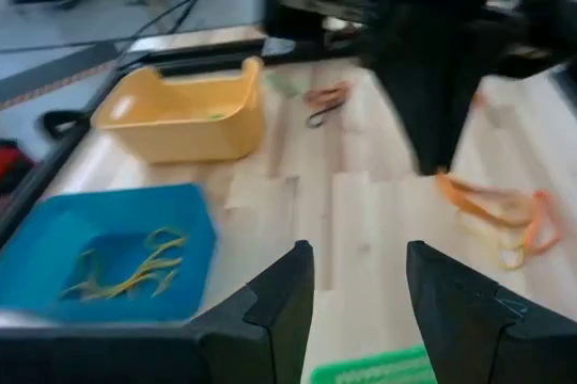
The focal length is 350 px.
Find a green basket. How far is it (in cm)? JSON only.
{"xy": [402, 366], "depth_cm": 24.6}
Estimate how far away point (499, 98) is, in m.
0.488
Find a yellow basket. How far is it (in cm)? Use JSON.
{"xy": [218, 123], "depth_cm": 40.6}
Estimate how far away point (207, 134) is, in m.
0.424
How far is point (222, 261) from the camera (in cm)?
37.0
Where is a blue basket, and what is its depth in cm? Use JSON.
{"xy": [105, 222], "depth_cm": 39.6}
